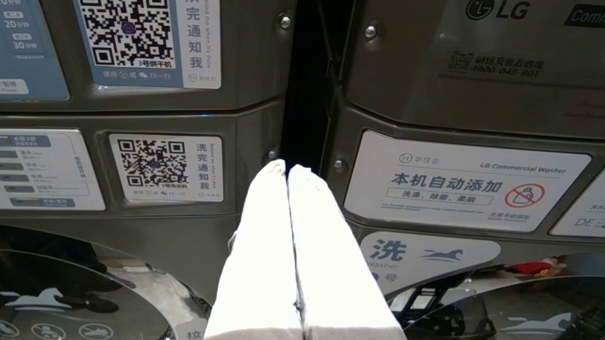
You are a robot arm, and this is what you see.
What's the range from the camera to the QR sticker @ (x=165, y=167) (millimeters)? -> Roughly 414 millimeters
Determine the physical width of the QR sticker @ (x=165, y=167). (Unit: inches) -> Roughly 3.9 inches
